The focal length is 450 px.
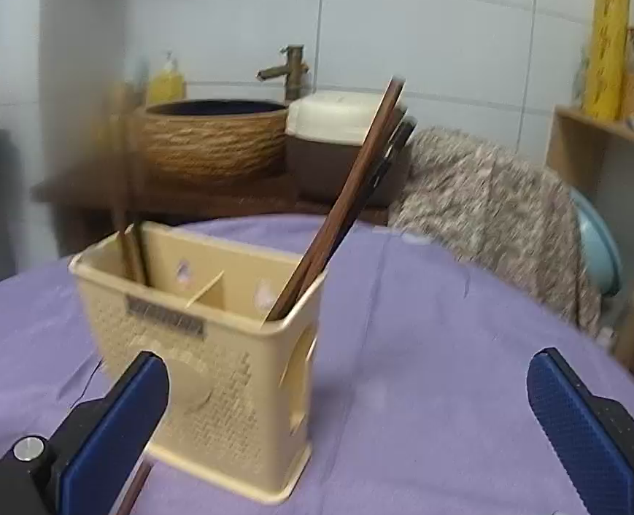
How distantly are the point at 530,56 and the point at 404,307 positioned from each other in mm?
973

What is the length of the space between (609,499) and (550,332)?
435 mm

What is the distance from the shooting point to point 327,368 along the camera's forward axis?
0.399 metres

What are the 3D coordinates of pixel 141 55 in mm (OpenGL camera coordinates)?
(-531, 587, -1164)

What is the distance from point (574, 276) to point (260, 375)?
82.2cm

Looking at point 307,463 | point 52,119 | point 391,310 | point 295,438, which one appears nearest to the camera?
point 295,438

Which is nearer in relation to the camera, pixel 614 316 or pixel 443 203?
pixel 443 203

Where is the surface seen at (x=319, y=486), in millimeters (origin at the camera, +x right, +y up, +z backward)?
(0, -161, -284)

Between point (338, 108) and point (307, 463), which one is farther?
point (338, 108)

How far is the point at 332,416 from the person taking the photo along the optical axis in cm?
34.6

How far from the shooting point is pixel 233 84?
1.183 meters

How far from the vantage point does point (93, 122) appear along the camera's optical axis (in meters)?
1.084

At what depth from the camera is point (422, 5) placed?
3.408 ft

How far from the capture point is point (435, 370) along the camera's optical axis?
1.302ft

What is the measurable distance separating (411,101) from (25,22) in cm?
102.5

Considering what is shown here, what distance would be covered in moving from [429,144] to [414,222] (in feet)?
0.846

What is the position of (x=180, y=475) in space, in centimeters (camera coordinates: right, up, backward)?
(-9.9, -15.7, -28.4)

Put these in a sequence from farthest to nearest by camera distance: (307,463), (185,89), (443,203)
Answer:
(185,89)
(443,203)
(307,463)

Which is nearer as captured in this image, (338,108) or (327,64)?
(338,108)

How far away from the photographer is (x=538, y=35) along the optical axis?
102.8cm

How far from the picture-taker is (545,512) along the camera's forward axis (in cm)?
24.9

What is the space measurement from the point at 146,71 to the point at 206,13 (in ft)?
0.816

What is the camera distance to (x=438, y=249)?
0.609 metres
